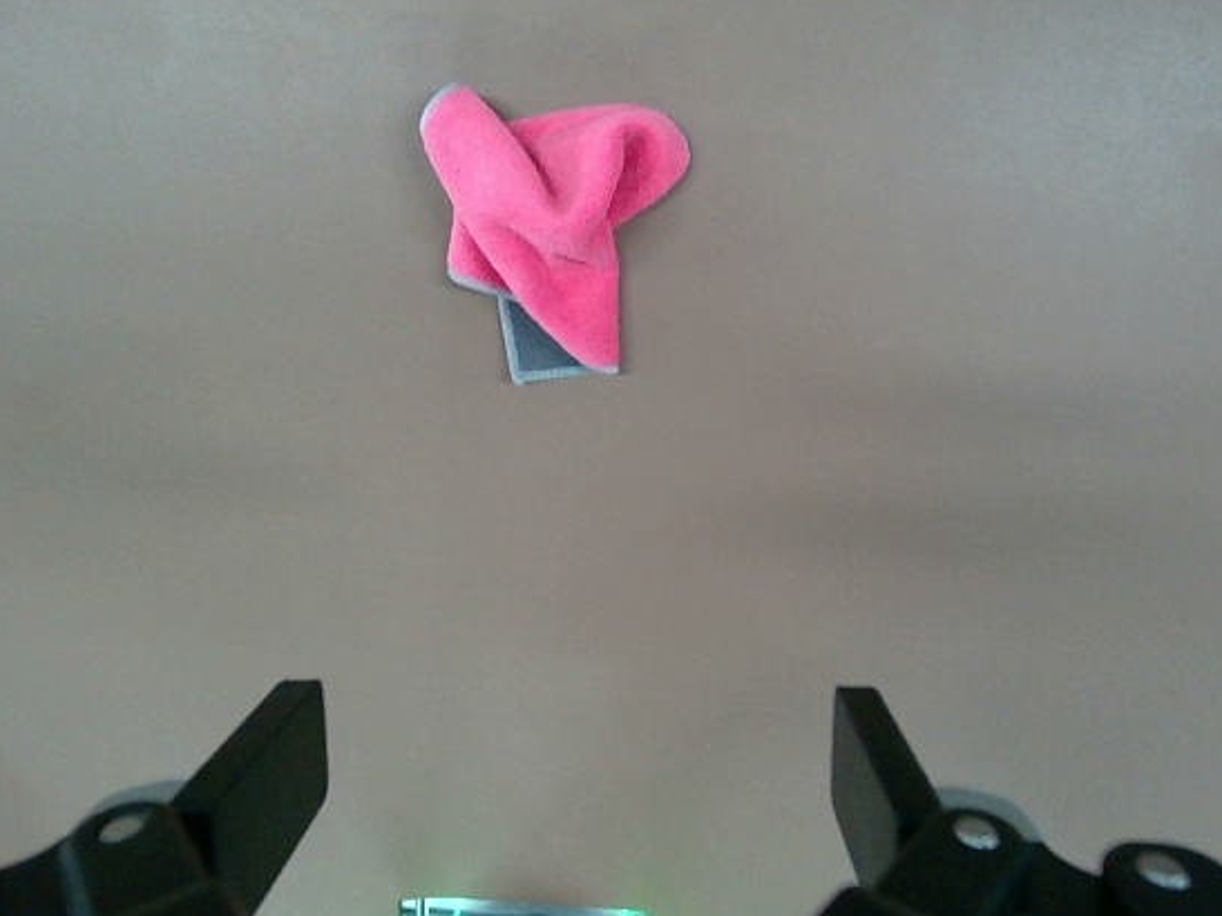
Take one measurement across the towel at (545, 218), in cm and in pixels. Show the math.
Actual size ≈ 16.9 cm
Edge pixels: (527, 379), (558, 113)
Size in pixels = √((558 − 527)² + (379 − 113)²) = 268 px
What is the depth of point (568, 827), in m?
0.660
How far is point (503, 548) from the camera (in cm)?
60.3
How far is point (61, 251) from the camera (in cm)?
54.5
